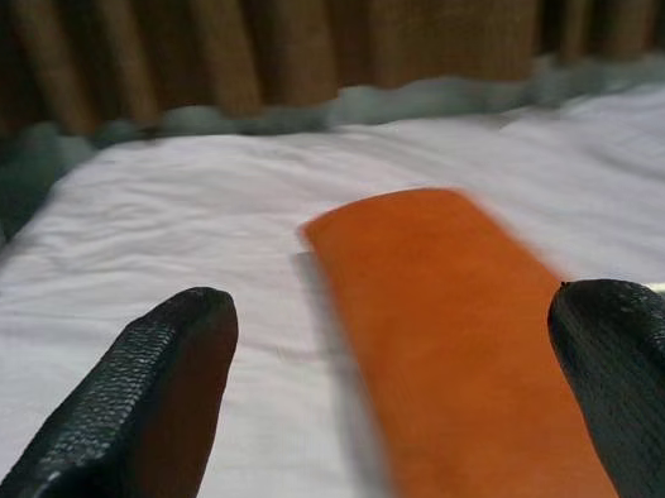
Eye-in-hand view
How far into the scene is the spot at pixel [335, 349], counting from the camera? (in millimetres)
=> approx. 521 mm
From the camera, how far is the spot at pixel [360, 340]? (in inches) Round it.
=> approx. 17 in
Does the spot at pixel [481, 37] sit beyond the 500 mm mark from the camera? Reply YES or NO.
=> YES
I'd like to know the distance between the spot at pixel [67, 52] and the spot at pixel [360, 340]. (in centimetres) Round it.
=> approx. 79 cm
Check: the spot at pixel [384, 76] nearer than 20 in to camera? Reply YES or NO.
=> NO
